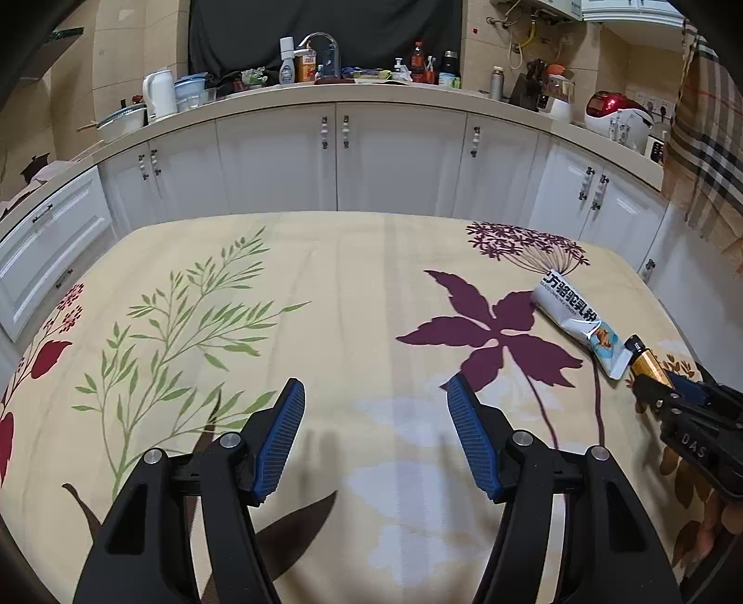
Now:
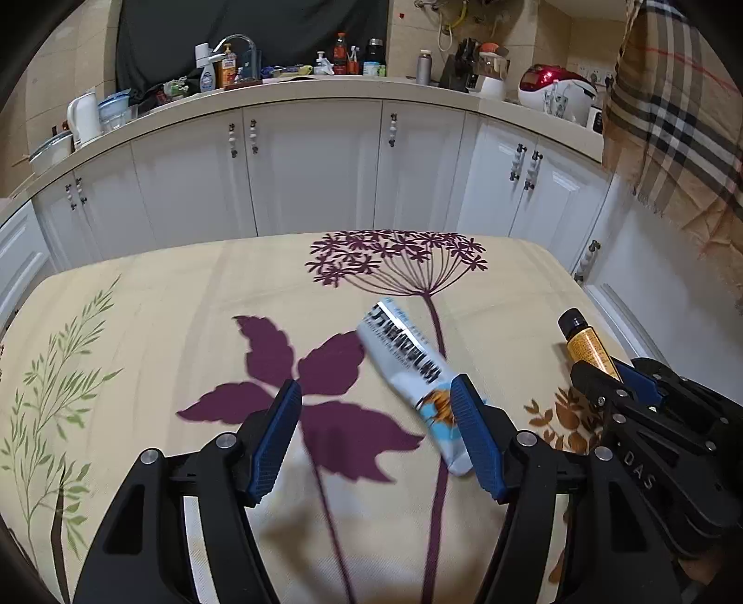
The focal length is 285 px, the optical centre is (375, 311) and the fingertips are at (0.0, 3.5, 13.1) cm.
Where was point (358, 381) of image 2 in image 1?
[535, 323]
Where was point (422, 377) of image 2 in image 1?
[585, 319]
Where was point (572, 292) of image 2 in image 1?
[644, 291]
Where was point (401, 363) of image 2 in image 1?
[570, 311]
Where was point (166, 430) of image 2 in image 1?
[388, 353]
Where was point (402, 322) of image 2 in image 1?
[567, 283]
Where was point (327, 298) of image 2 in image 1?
[495, 267]
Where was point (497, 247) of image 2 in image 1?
[592, 251]
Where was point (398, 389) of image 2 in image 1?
[568, 328]
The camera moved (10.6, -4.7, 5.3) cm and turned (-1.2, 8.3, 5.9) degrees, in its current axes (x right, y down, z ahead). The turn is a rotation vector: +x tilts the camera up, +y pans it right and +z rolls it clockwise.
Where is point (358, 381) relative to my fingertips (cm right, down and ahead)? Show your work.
In image 1: (535, 323)
Lens distortion: too large to triangulate
Depth ≈ 16.0 cm
Right of the camera = (x - centre x) · depth / focal length = (358 - 375) · 16.0 / 285 = -1.0 cm
Down from the camera = (y - centre y) · depth / focal length = (381 - 311) · 16.0 / 285 = 3.9 cm
From the fingertips = (right, down, depth) - fingertips = (-1.0, 3.9, 16.0) - (0.0, 3.5, 13.1) = (-1.0, 0.4, 2.9) cm
Between the fingers? no
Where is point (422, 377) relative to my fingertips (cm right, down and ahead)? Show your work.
In image 1: (585, 319)
Lens distortion: too large to triangulate
Depth ≈ 14.0 cm
Right of the camera = (x - centre x) · depth / focal length = (422 - 375) · 14.0 / 285 = 2.3 cm
Down from the camera = (y - centre y) · depth / focal length = (377 - 311) · 14.0 / 285 = 3.2 cm
From the fingertips = (right, down, depth) - fingertips = (2.3, 3.2, 14.0) - (0.0, 3.5, 13.1) = (2.3, -0.3, 0.9) cm
Between the fingers? maybe
